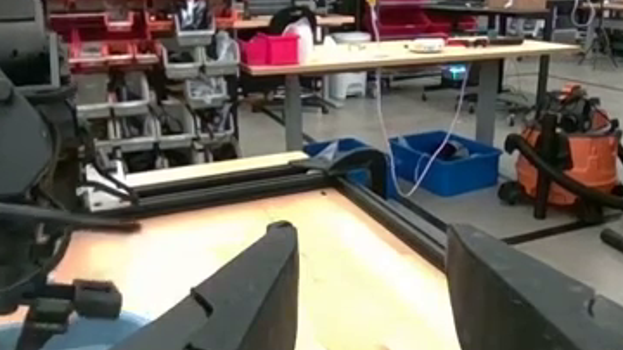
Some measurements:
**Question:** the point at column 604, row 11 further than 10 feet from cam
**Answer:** Yes.

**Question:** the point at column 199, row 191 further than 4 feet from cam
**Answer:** No.

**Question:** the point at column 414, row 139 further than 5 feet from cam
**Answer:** Yes.

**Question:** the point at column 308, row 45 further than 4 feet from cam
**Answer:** Yes.

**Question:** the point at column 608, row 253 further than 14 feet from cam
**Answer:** No.

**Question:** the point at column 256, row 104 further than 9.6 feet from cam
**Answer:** Yes.

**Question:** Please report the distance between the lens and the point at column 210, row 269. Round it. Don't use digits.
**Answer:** Two feet.

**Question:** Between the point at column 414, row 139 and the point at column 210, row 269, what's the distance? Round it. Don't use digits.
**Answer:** Nine feet.

